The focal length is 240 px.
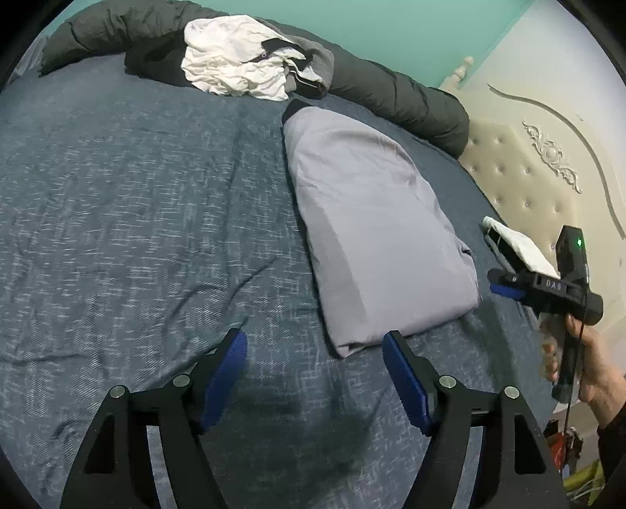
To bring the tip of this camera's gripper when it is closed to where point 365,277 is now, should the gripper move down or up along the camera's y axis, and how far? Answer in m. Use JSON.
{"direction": "up", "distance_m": 0.024}

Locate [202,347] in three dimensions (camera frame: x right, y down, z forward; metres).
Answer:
(-0.080, 0.060, 0.154)

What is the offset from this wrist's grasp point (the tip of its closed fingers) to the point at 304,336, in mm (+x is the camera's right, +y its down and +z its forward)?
(-7, 27, 69)

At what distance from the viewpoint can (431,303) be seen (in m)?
0.22

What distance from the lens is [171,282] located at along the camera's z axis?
0.16 meters

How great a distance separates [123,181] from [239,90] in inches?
13.27

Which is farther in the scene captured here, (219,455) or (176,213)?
(176,213)

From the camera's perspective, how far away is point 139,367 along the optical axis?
124 millimetres

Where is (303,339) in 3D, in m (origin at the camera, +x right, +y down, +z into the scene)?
(-0.008, 0.063, 0.197)

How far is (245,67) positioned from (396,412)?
634 mm

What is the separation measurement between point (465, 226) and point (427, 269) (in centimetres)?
41.4

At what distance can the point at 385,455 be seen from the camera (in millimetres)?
157

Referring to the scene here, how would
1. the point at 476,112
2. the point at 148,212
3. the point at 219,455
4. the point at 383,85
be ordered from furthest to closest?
the point at 476,112
the point at 383,85
the point at 148,212
the point at 219,455

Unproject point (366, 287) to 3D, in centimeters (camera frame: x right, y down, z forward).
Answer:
(4.5, 1.9, 19.6)

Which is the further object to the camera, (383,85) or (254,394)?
(383,85)

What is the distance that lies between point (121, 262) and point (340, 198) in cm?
21.4

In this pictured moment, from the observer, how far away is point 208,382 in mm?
69

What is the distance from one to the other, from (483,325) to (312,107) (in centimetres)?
46.3

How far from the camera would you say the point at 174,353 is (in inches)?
5.62

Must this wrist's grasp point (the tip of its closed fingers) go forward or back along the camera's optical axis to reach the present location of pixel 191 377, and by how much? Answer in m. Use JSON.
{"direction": "back", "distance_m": 0.060}

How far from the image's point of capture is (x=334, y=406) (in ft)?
0.57

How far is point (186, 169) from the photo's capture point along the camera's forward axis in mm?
223

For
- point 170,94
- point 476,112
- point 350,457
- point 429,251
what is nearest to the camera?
point 350,457

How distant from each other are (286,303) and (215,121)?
0.29m

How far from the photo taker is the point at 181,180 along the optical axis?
0.699 feet

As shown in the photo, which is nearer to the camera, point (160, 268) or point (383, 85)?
point (160, 268)

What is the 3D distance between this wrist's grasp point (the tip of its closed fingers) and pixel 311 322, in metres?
0.08
